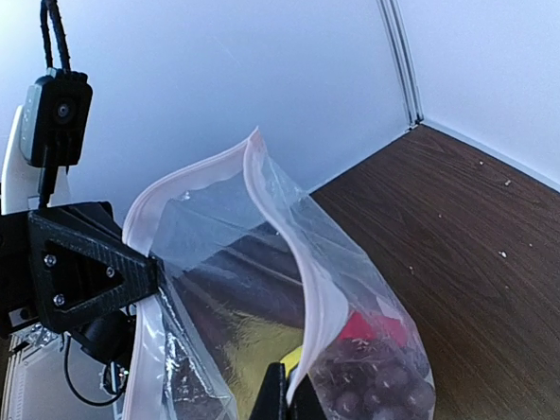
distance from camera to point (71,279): 6 inches.
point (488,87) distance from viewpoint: 18 inches.
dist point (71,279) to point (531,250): 20 inches.
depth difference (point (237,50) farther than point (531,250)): 6 inches.
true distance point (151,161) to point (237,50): 10 inches.
